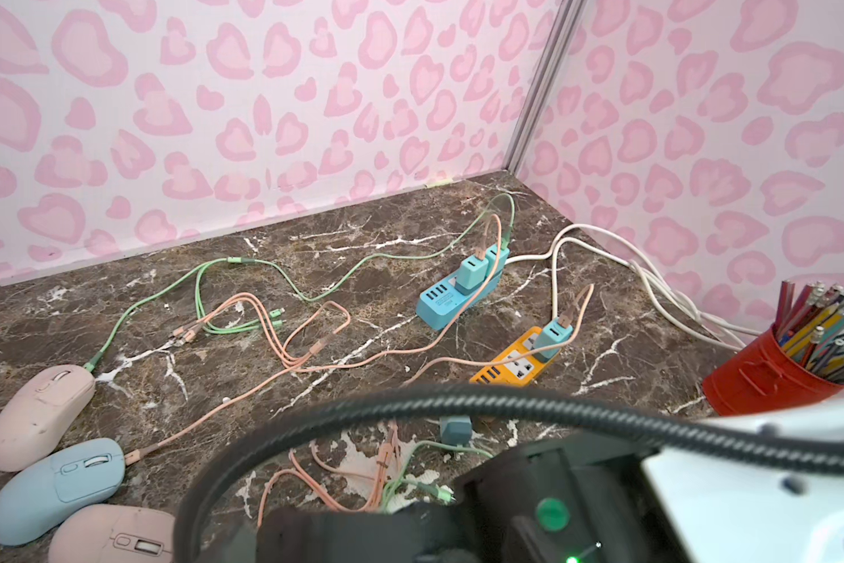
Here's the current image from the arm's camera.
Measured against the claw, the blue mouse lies left.
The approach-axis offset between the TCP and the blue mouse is 19.2 centimeters.
